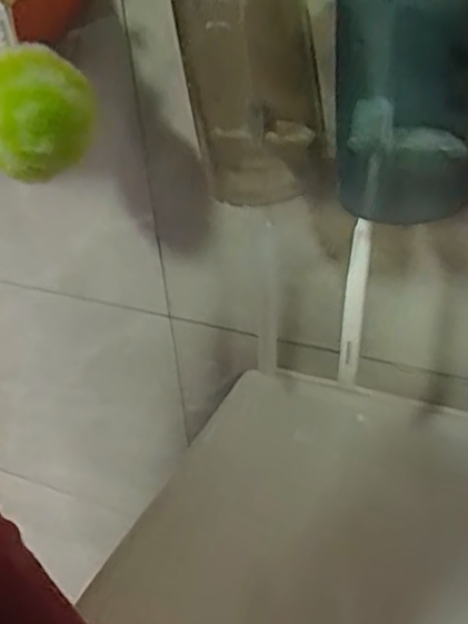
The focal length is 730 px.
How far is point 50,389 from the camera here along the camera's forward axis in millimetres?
792

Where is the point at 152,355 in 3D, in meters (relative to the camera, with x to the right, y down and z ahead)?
(-0.076, 0.041, 0.677)

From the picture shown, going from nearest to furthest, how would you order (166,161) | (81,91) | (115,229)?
(81,91)
(166,161)
(115,229)

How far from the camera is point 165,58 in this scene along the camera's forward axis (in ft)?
1.640

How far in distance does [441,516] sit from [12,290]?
0.451 metres

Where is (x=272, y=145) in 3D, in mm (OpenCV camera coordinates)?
(21, -89, 395)

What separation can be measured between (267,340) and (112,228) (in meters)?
0.159

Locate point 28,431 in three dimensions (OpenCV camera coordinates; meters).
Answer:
(-0.244, 0.141, 0.849)

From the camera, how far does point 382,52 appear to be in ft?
1.325

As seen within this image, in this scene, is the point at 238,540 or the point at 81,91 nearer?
the point at 81,91

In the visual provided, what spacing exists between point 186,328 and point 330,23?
0.330m

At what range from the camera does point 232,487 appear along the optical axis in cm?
72.3

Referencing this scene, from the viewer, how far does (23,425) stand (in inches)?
33.29

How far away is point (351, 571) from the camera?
0.692 meters

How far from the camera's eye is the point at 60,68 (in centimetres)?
43.1

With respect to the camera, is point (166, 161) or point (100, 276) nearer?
point (166, 161)

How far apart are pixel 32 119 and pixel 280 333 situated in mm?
264

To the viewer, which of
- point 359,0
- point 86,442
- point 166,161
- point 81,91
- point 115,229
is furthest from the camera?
point 86,442

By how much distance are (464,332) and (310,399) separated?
0.160 metres

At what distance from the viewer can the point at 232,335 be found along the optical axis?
24.40 inches

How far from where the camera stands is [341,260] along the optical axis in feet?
1.724

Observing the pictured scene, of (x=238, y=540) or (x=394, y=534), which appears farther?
(x=238, y=540)

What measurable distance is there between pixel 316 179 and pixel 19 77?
17.9 centimetres
